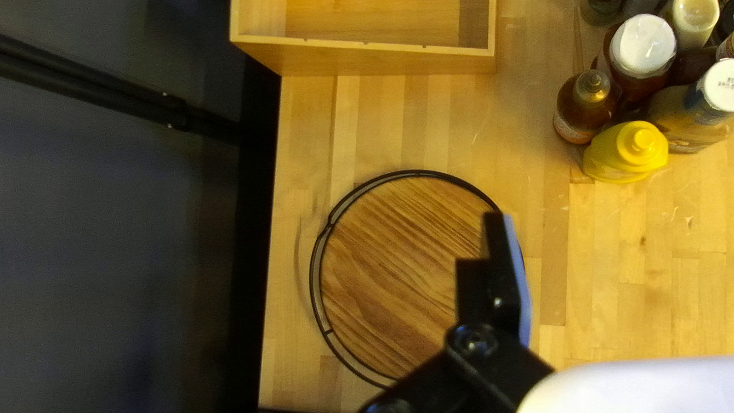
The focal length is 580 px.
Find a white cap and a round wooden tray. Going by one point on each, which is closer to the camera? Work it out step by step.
White cap: at (644, 40), depth ~ 51.1 cm
Round wooden tray: at (403, 227), depth ~ 65.4 cm
Depths: 51.1 < 65.4
Closer to the camera: white cap
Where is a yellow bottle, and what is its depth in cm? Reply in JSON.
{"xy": [626, 153], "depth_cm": 51.7}
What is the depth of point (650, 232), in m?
0.639
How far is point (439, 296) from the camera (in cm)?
64.2
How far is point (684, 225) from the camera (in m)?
0.634
